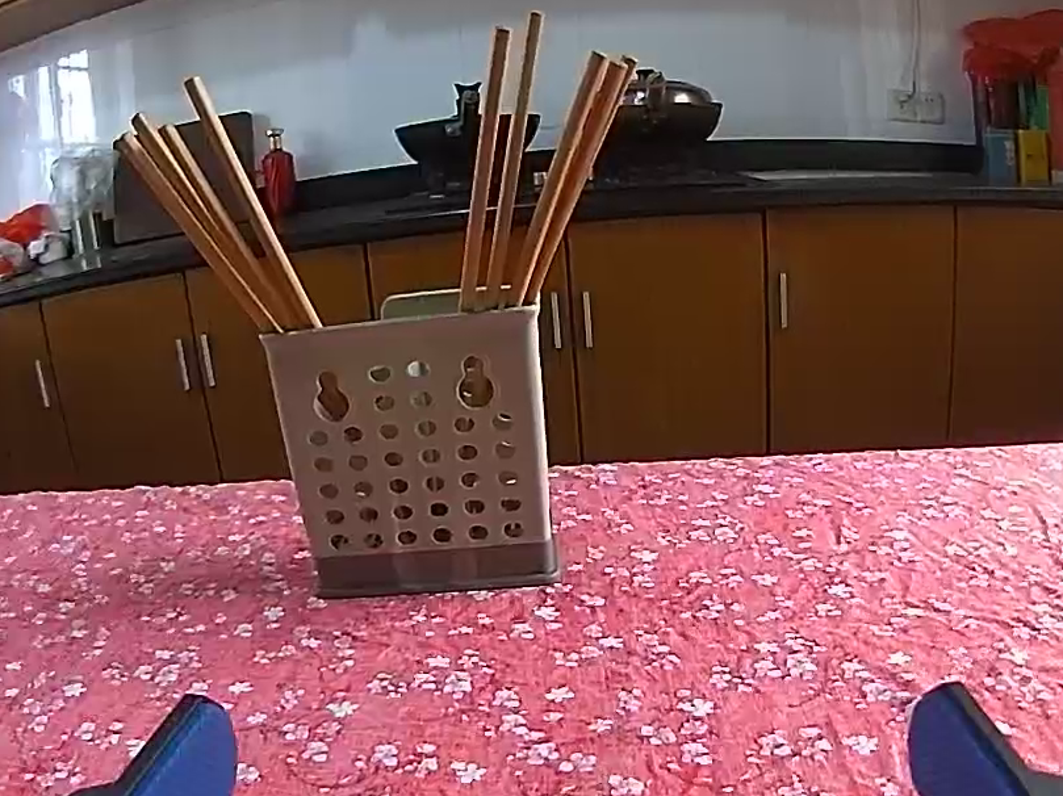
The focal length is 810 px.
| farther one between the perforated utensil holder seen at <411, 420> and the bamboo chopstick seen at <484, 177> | perforated utensil holder |
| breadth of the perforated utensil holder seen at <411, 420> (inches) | 4.9 |
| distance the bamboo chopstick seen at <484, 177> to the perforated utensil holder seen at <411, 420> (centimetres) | 11.8 |
